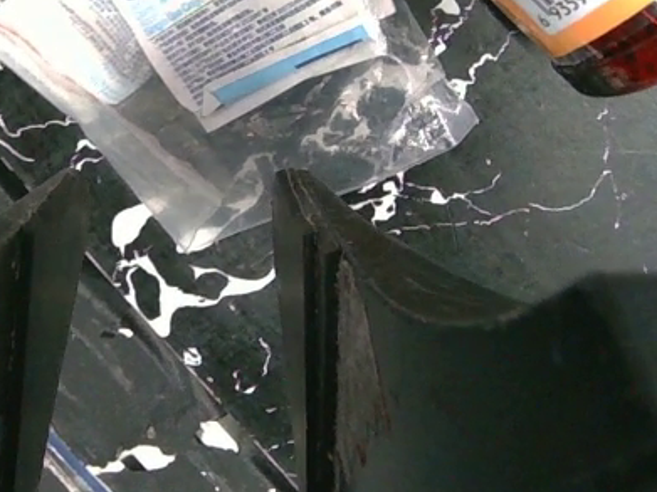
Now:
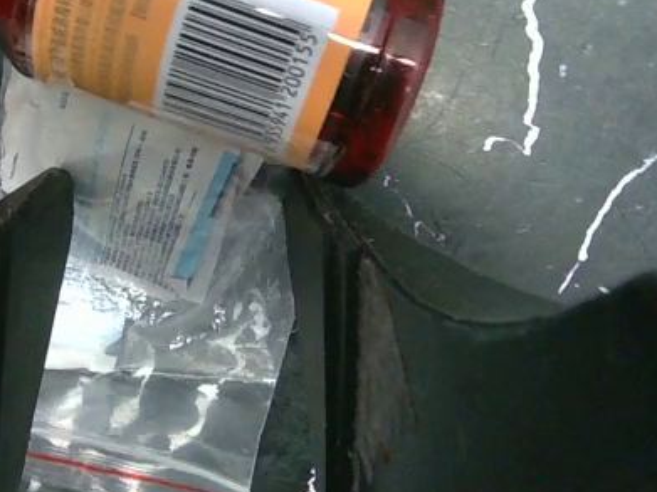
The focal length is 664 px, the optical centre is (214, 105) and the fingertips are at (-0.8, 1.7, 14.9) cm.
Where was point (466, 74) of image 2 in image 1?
out of view
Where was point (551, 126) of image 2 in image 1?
out of view
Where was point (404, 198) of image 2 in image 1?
[608, 140]
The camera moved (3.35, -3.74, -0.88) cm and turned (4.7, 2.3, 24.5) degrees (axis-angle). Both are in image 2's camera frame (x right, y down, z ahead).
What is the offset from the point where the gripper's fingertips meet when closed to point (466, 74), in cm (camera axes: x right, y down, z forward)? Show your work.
Match in image 1: out of view, so can't triangulate
Depth by eye ≈ 14.1 cm
Right of the camera = (x - centre x) × depth / focal length = (466 - 214) × 14.1 / 664 = 5.4 cm
Down from the camera = (y - centre y) × depth / focal length = (74 - 105) × 14.1 / 664 = -0.7 cm
Offset = (right, down, depth) - fingertips = (5.4, -0.7, 14.1) - (-0.8, 1.7, 14.9) = (6.2, -2.4, -0.8) cm
Between the fingers? no
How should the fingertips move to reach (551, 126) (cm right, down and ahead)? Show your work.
Match in image 1: out of view, so can't triangulate
Depth by eye ≈ 14.3 cm
Right of the camera = (x - centre x) × depth / focal length = (551 - 214) × 14.3 / 664 = 7.3 cm
Down from the camera = (y - centre y) × depth / focal length = (126 - 105) × 14.3 / 664 = 0.5 cm
Offset = (right, down, depth) - fingertips = (7.3, 0.5, 14.3) - (-0.8, 1.7, 14.9) = (8.1, -1.2, -0.6) cm
Between the fingers? no
